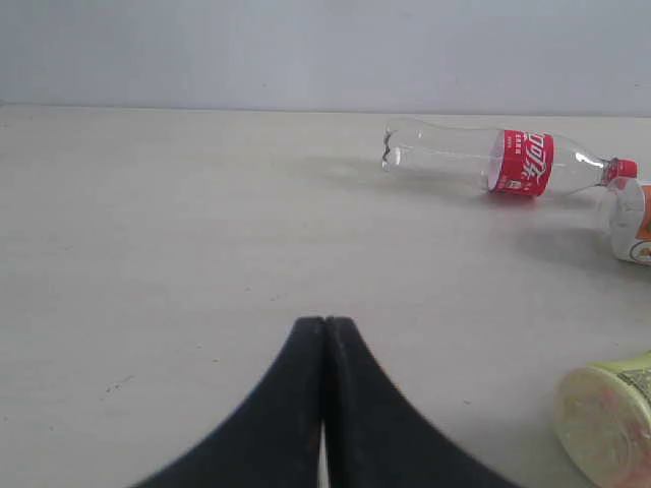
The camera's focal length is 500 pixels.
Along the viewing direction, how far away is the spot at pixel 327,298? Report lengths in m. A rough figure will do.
0.38m
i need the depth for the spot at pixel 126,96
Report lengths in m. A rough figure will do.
0.64m
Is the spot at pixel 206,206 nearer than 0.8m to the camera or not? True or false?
true
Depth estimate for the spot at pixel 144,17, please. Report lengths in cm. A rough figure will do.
58cm
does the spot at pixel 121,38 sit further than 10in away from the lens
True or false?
true
